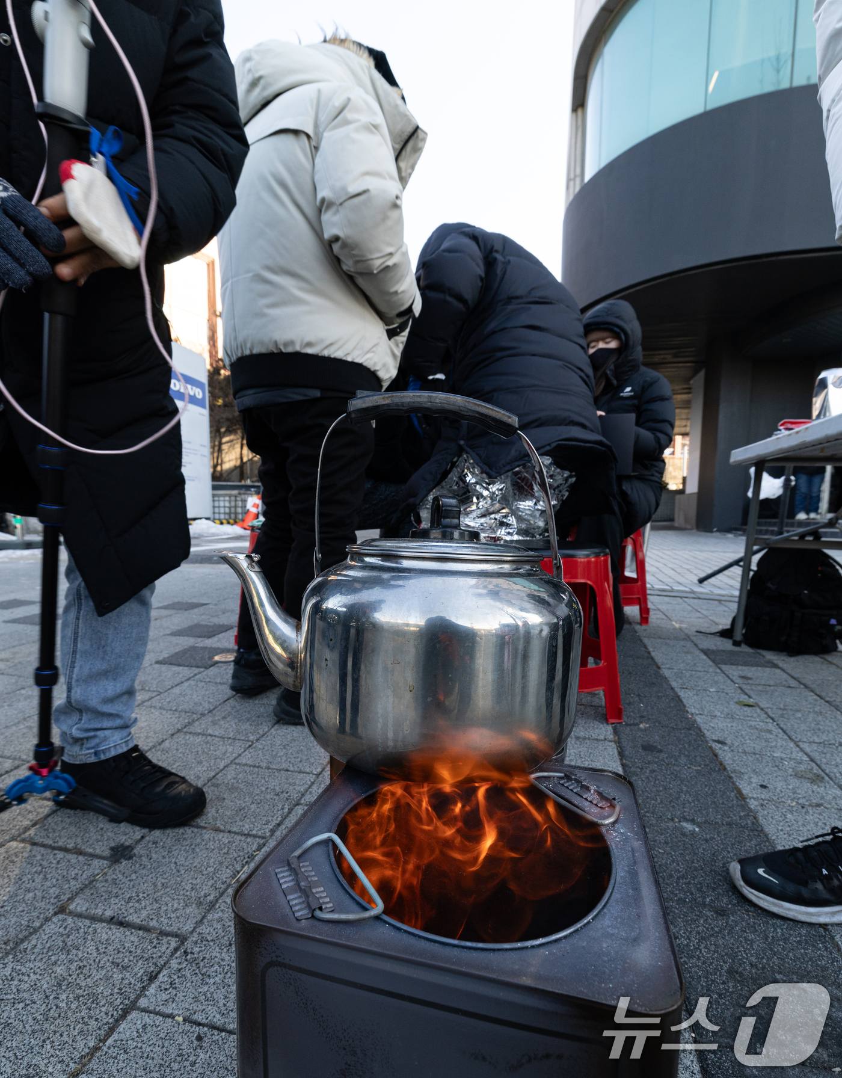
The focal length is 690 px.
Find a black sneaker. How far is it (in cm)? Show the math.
Position in the image: (133, 790)
Edges: (62, 770), (206, 803)
Span in pixels = √((206 - 62)² + (803 - 770)²) = 148 px
True span ≈ 25.8 cm
Depth = focal length × true span / span in pixels = 690 × 25.8 / 148 = 120.3 cm
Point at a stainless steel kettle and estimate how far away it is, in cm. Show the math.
Position in the image: (427, 634)
Edges: (323, 450), (524, 763)
Span in pixels = √((524 - 323)² + (763 - 450)²) = 372 px
True span ≈ 38.5 cm
Depth = focal length × true span / span in pixels = 690 × 38.5 / 372 = 71.4 cm
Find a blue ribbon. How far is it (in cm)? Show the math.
Position in the image: (116, 179)
Edges: (95, 127), (141, 235)
Span in pixels = √((141 - 95)² + (235 - 127)²) = 117 px
True span ≈ 17.0 cm
Depth = focal length × true span / span in pixels = 690 × 17.0 / 117 = 100.3 cm
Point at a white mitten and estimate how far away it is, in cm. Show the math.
Position in the image: (99, 212)
Edges: (66, 160), (135, 265)
Span in pixels = √((135 - 66)² + (265 - 160)²) = 126 px
True span ≈ 16.4 cm
Depth = focal length × true span / span in pixels = 690 × 16.4 / 126 = 89.8 cm
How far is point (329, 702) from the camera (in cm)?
72.9
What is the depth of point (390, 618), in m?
0.688
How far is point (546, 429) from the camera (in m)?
1.621
